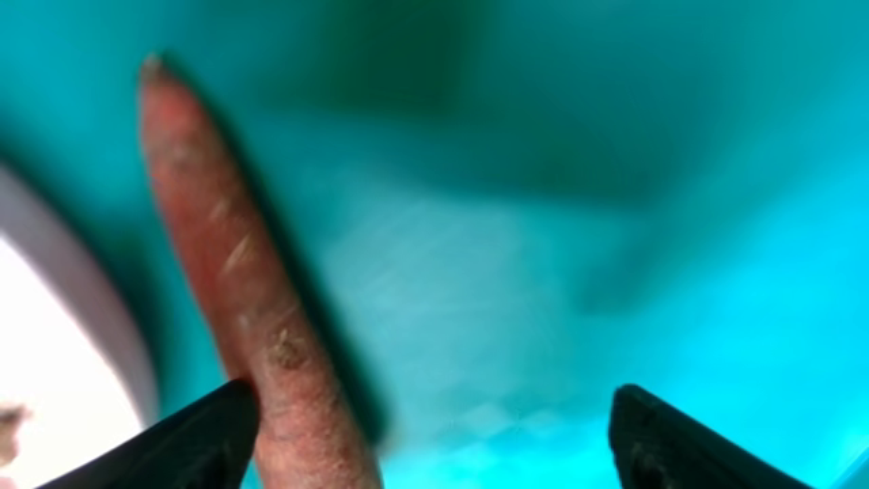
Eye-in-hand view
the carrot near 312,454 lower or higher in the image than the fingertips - Lower
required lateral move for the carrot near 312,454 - Left
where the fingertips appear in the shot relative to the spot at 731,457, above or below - Above
